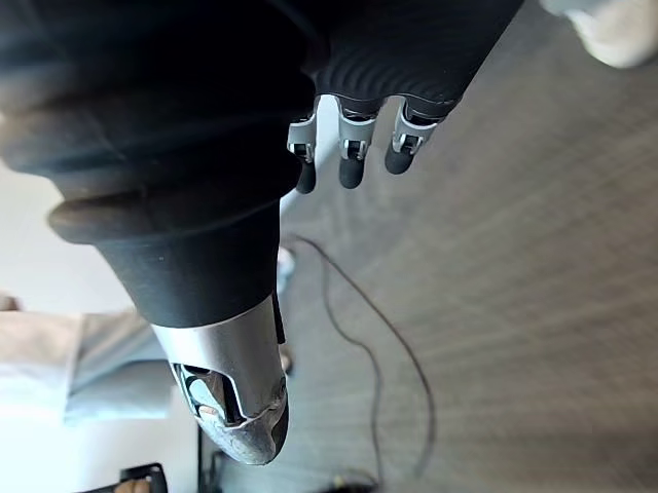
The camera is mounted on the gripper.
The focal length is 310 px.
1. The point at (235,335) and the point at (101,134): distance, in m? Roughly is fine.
About 0.07 m apart.
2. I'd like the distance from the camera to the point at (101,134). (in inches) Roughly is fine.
Somewhere near 2 in.
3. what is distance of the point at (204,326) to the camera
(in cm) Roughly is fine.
Roughly 9 cm.
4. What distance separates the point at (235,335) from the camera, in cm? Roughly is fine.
Roughly 10 cm.
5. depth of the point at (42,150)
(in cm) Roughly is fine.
It's 5 cm away.
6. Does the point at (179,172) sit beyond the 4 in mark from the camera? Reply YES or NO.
NO
